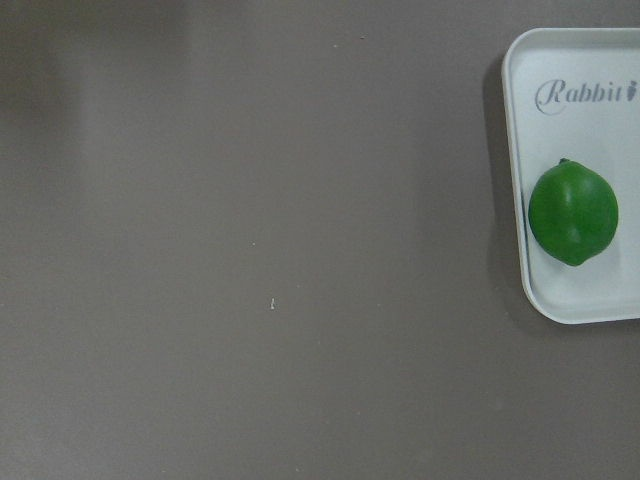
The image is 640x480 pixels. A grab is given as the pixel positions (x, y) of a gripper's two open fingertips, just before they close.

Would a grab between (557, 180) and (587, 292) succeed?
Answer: No

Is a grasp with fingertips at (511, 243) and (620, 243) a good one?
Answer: Yes

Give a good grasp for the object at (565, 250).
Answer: [[515, 225], [618, 229]]

